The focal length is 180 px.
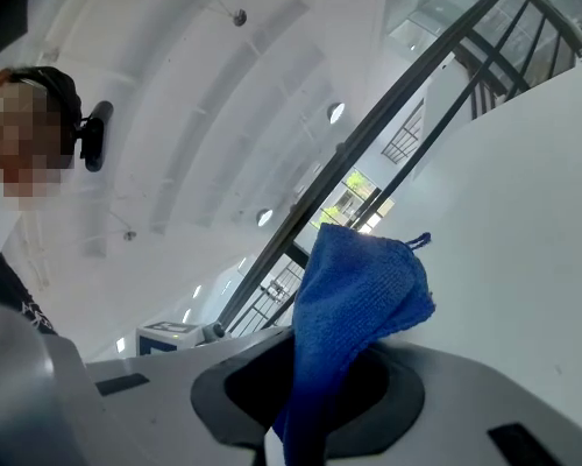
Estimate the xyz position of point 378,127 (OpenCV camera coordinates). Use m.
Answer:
(0.333, -0.421, 0.586)

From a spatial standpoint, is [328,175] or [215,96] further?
[215,96]

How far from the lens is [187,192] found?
3.995 m

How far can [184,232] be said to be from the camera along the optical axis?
444.9 centimetres

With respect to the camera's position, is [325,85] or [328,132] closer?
[325,85]

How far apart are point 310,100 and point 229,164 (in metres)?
3.107

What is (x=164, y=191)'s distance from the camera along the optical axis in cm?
340.9

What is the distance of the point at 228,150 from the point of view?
413.2 cm

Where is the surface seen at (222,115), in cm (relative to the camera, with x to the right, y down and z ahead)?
(-147.1, -245.3, 329.3)

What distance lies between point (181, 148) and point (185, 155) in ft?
0.704

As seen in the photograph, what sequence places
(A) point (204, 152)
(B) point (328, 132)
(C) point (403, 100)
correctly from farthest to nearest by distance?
(B) point (328, 132) → (A) point (204, 152) → (C) point (403, 100)

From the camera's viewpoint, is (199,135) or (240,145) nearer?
(199,135)

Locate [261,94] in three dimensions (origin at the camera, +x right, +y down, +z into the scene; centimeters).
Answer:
(-75.1, -318.0, 353.3)

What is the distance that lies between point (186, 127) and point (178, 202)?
5.796ft

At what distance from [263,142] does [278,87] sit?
1.541 m

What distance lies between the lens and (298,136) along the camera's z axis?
569.8 cm

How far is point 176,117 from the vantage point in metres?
2.538

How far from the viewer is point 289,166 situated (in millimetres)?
6493

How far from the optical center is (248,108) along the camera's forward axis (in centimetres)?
362.4

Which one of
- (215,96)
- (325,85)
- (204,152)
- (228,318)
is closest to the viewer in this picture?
(228,318)

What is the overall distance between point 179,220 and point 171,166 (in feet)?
5.341

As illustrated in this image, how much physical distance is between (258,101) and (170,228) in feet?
12.160

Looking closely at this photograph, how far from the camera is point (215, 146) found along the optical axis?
3.749 metres
